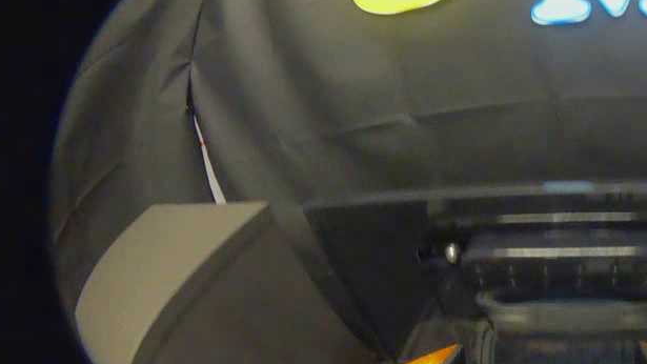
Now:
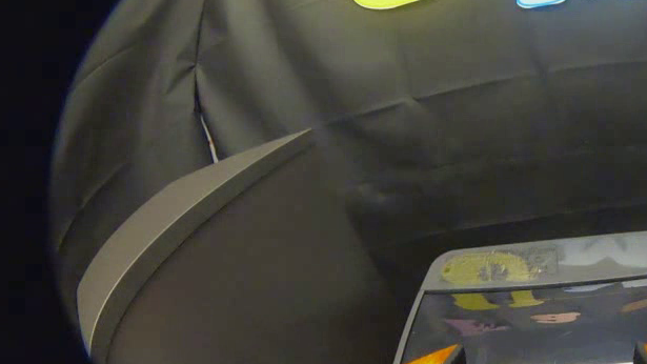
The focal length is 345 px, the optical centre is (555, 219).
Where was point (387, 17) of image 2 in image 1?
[389, 23]
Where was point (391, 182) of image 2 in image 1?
[384, 203]
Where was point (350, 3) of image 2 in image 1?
[351, 5]
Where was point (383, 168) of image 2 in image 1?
[376, 188]
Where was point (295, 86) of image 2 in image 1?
[289, 93]
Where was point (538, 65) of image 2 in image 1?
[549, 92]
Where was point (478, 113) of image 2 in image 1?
[479, 139]
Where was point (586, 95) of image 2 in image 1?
[599, 129]
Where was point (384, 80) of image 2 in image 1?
[381, 94]
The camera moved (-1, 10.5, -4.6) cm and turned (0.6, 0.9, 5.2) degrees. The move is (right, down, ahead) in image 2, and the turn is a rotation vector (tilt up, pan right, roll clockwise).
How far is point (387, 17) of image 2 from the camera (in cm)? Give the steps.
Same point in image 1: (389, 23)
Lens distortion: too large to triangulate
Estimated depth ≈ 58.7 cm
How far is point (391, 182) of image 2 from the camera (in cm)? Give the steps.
Same point in image 1: (384, 203)
Lens distortion: too large to triangulate
Estimated depth ≈ 77.4 cm
